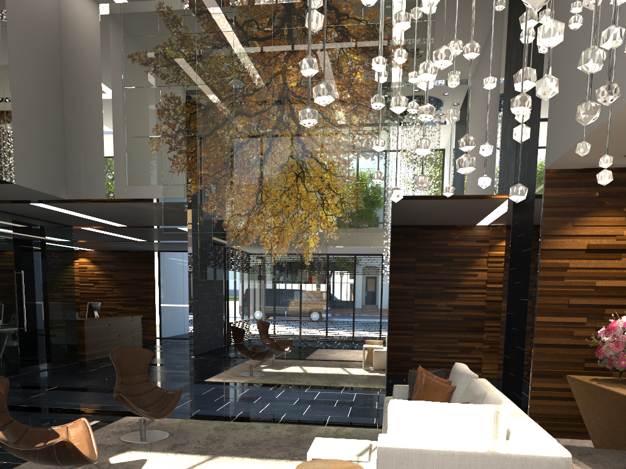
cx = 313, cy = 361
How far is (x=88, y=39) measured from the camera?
7.23m

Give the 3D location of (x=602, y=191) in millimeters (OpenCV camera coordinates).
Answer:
(2906, -1704, 5292)

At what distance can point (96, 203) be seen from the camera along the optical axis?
788 cm

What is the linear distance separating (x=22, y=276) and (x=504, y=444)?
29.3 feet

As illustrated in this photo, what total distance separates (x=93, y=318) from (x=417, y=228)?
7.38 meters

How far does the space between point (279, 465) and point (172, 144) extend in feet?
13.5

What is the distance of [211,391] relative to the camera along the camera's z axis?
7.60 metres

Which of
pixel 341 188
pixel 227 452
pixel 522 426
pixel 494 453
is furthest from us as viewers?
pixel 341 188

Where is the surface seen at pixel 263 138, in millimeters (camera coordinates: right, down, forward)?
(-582, -2595, 6153)

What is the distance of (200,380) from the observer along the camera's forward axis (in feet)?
24.9

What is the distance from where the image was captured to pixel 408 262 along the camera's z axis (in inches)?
387

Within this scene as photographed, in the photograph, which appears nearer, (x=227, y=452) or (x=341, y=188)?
(x=227, y=452)

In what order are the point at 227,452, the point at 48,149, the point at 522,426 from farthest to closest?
the point at 48,149 > the point at 227,452 > the point at 522,426

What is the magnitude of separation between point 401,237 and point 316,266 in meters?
3.23

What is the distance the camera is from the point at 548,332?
18.1 feet

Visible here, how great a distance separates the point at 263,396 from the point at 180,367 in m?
3.66

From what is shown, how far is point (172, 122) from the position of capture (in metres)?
6.28

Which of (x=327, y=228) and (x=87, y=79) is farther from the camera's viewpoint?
(x=87, y=79)

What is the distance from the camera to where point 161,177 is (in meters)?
6.38

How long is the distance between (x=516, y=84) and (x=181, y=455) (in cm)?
434

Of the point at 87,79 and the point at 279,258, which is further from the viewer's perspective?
the point at 87,79

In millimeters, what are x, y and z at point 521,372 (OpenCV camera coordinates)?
(2378, 135, 6023)

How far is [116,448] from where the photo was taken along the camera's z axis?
504 centimetres
